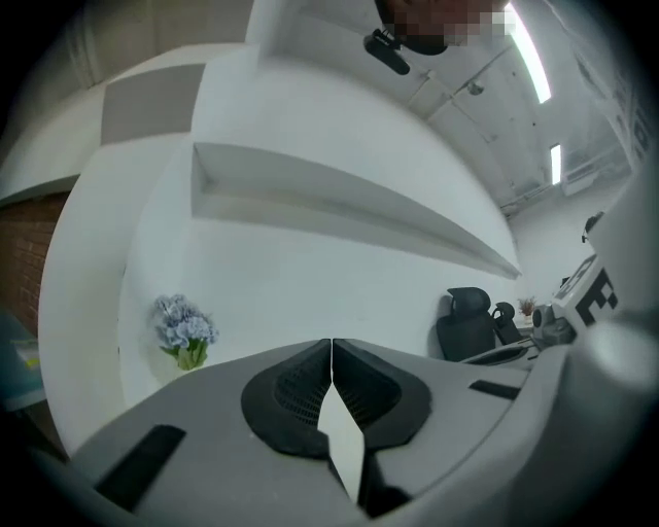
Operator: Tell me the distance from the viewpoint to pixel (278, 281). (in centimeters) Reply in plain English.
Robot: Pixel (278, 281) lies at roughly 43.9 cm from the camera.
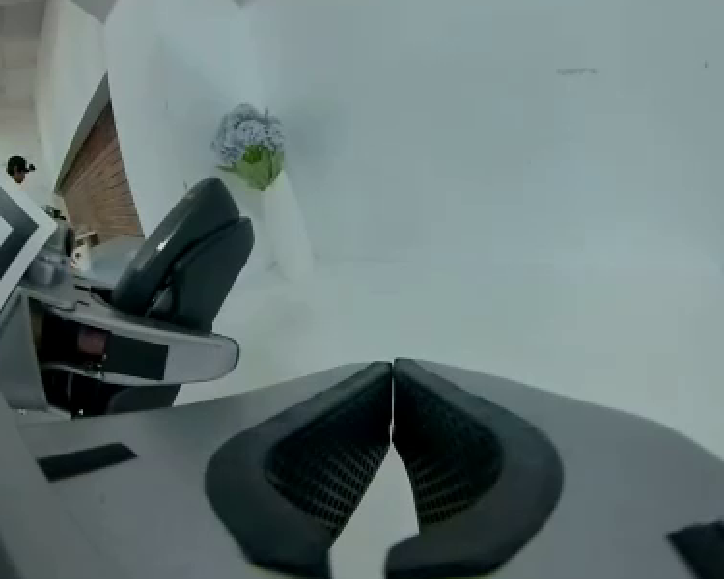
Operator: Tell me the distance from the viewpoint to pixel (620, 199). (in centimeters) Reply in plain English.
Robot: Pixel (620, 199) lies at roughly 28.0 cm from the camera.
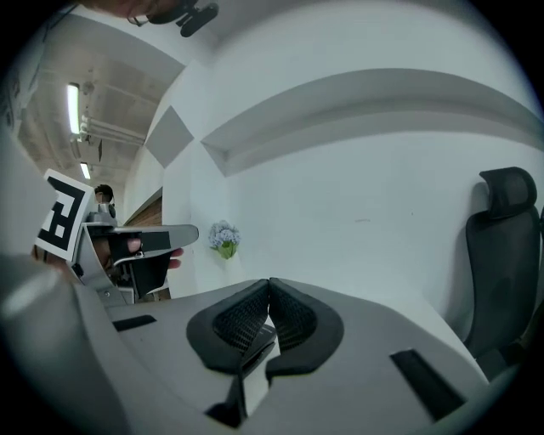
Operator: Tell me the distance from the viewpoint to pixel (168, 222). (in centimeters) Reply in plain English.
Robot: Pixel (168, 222) lies at roughly 58.3 cm from the camera.
